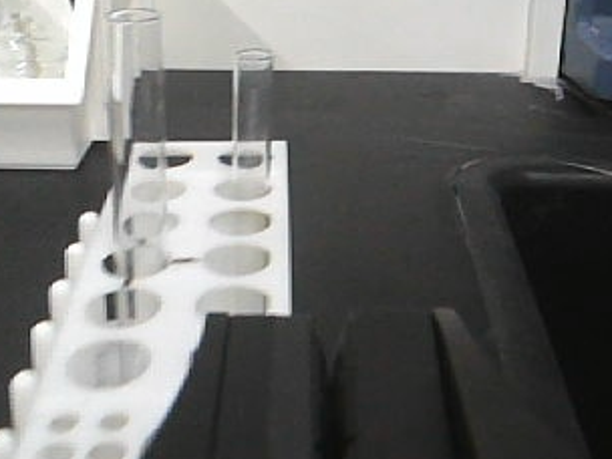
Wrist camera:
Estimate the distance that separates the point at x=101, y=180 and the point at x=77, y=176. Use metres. 0.017m
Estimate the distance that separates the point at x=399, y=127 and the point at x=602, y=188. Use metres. 0.152m
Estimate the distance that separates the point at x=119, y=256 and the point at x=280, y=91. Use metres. 0.454m
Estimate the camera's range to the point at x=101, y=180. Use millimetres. 625mm
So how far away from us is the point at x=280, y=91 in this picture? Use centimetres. 77.1cm
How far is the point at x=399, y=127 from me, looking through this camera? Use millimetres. 707mm
